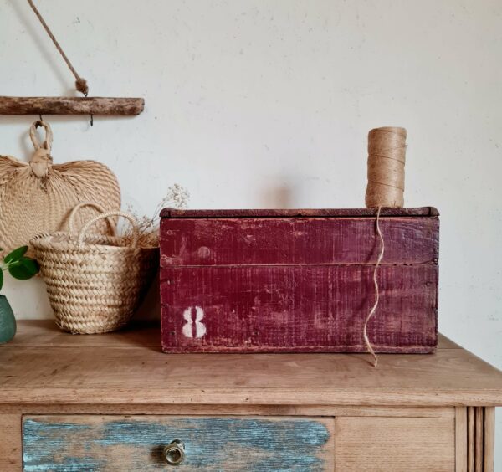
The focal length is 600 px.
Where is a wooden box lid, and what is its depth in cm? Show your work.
Location: (299, 212)
Edges: (161, 214), (437, 212)
Span in the image = √((437 − 161)² + (214 − 212)²) = 276 px
Physical span ≈ 41.3 cm
Distance from the camera = focal length × physical span ÷ span in the image = 600 × 41.3 ÷ 276 = 89.8 cm
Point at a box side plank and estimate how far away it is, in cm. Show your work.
Location: (296, 242)
Edges: (161, 242), (437, 239)
Span in the image = √((437 − 161)² + (242 − 239)²) = 276 px
Physical span ≈ 41.5 cm
Distance from the camera = focal length × physical span ÷ span in the image = 600 × 41.5 ÷ 276 = 90.2 cm
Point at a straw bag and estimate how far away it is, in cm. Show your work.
Location: (94, 274)
Edges: (41, 271), (151, 278)
Span in the image = √((151 − 41)² + (278 − 271)²) = 110 px
Physical span ≈ 18.7 cm
Distance from the camera = focal length × physical span ÷ span in the image = 600 × 18.7 ÷ 110 = 102.0 cm
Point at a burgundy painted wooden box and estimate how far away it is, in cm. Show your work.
Location: (299, 279)
Edges: (161, 282), (437, 279)
Span in the image = √((437 − 161)² + (282 − 279)²) = 276 px
Physical span ≈ 41.7 cm
Distance from the camera = focal length × physical span ÷ span in the image = 600 × 41.7 ÷ 276 = 90.7 cm
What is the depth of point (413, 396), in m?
0.770
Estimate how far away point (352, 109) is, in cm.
116.6
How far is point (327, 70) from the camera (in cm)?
116.4
